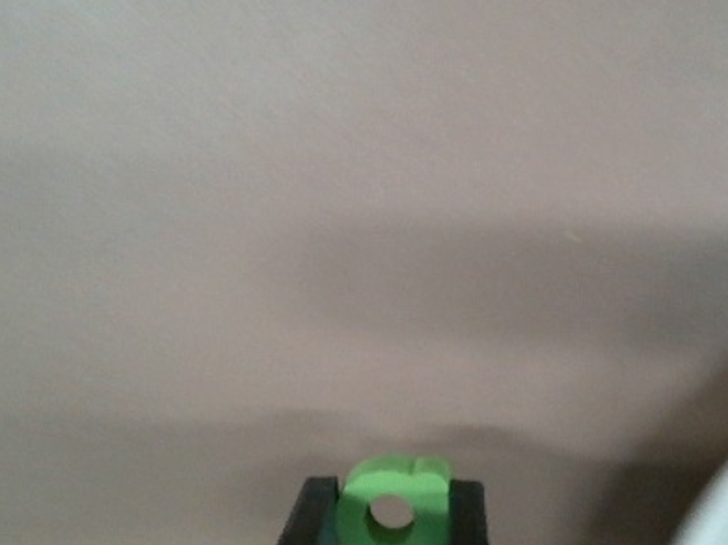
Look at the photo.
Depth reading at the surface at (647, 410) (inches)? Answer: The distance between the camera and the surface at (647, 410) comes out to 7.5 in.
Under 4.1 in from the camera, the surface at (380, 51)? Answer: No.
What's the distance to the surface at (88, 374) from the camera position (inches)? Answer: The surface at (88, 374) is at a depth of 8.1 in.
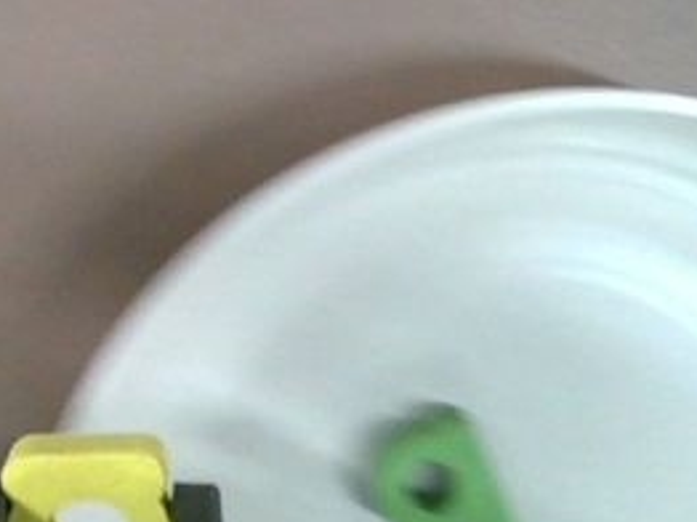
Depth reading at the beige plate at (690, 328) (inches)? Answer: The distance between the camera and the beige plate at (690, 328) comes out to 9.0 in.
Under 8.7 in from the camera, the surface at (192, 515)? Answer: Yes.
What's the distance to the surface at (634, 435) from the camera position (inches)? Answer: The surface at (634, 435) is at a depth of 9.2 in.
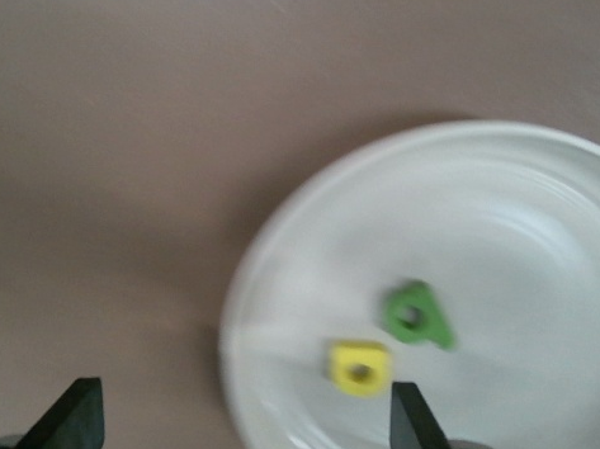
Depth reading at the surface at (423, 235) (inches)? Answer: The distance between the camera and the surface at (423, 235) comes out to 8.3 in.
Under 3 in from the camera, the round beige plate at (560, 225)? Answer: No.
What's the distance to the surface at (236, 348) from the camera position (inches)? Answer: The surface at (236, 348) is at a depth of 8.2 in.
